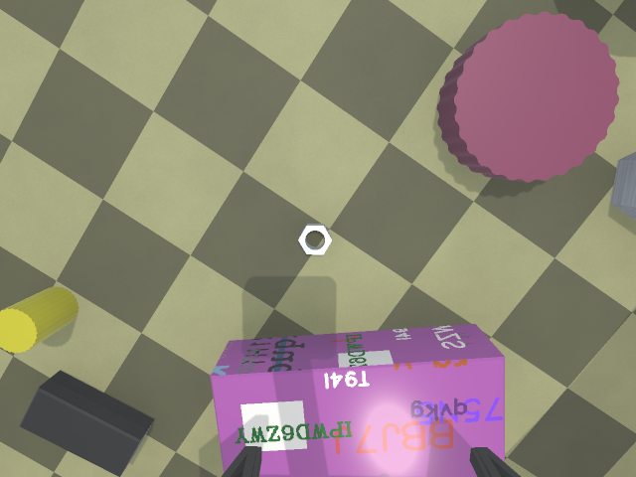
**Question:** What's the camera's distance to the nut near (311, 248), in mm?
**Answer:** 188 millimetres

**Question:** What's the camera's distance to the box near (363, 401), in mm?
**Answer:** 170 millimetres

**Question:** What's the camera's distance to pixel (399, 431), in mm?
**Answer:** 172 millimetres

**Question:** What's the camera's distance to the block near (86, 422), in mm?
**Answer:** 194 millimetres

**Question:** What's the camera's distance to pixel (61, 147), in mm?
**Answer:** 188 millimetres

**Question:** What's the camera's distance to the cap near (529, 98), in mm?
**Answer:** 157 millimetres

**Question:** What's the distance between the box near (363, 401) and the nut near (311, 248), in mm?
**Answer:** 66 millimetres

**Question:** Tell me the distance from the viewpoint to pixel (191, 393). Answer in mm.
**Answer:** 209 millimetres

